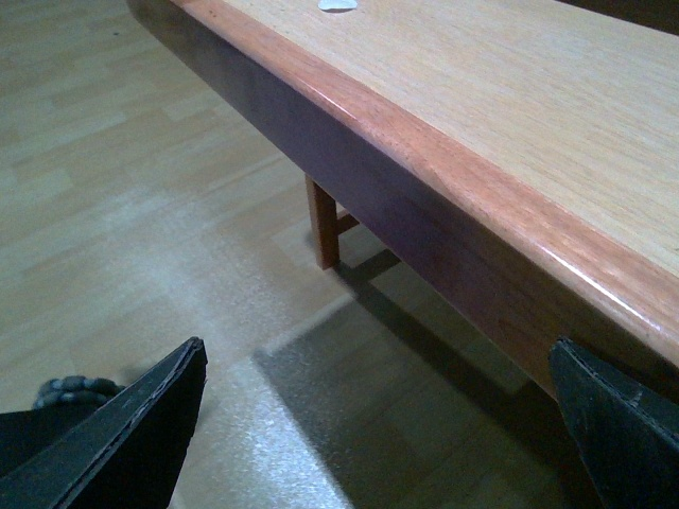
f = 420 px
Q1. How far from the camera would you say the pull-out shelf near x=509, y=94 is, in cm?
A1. Around 18.3 cm

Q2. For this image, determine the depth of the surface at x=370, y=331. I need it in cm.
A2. Around 87.1 cm

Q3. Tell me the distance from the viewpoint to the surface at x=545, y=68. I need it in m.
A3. Around 0.198 m

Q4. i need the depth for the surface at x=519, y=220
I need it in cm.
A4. Around 10.6 cm

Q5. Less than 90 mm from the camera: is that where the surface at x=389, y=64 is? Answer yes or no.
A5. No

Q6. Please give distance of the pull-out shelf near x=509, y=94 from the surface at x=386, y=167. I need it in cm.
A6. Around 8.8 cm

